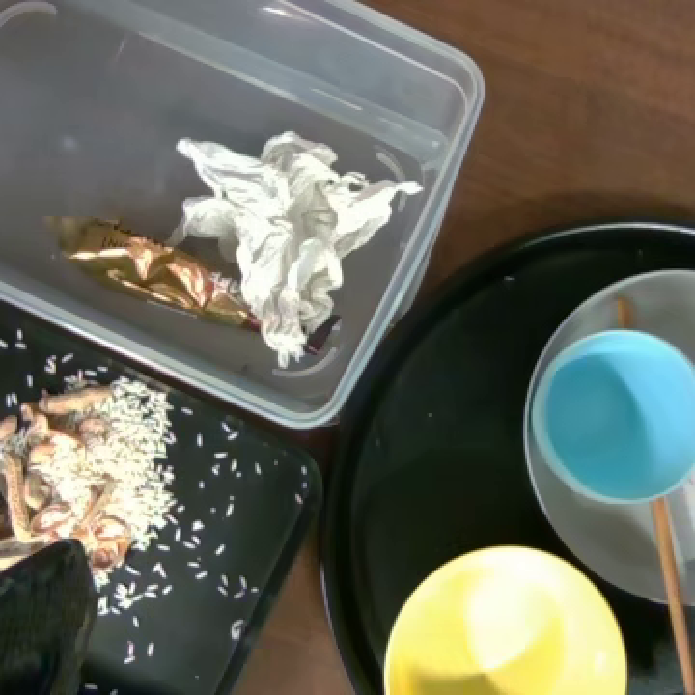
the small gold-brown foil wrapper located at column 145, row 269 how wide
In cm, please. I'd put it at 3.1 cm.
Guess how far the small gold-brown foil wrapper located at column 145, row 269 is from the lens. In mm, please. Roughly 339 mm from the viewpoint.
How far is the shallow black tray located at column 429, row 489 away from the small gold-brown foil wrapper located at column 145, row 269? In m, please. About 0.199 m, straight-line.
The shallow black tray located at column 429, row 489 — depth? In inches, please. About 14.2 in.
